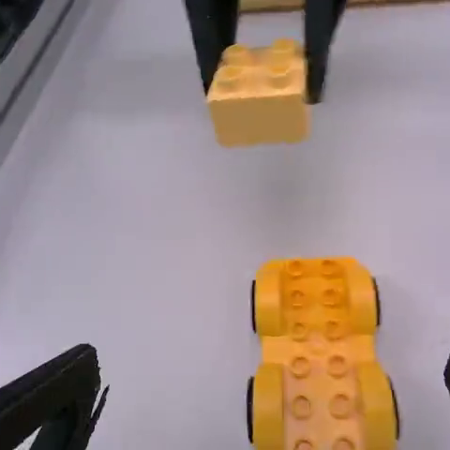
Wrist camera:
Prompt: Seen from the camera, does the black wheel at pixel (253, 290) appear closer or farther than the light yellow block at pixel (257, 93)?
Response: farther

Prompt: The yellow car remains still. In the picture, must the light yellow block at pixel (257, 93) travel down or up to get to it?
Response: down

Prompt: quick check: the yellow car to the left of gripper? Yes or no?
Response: no

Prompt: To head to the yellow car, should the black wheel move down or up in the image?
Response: down

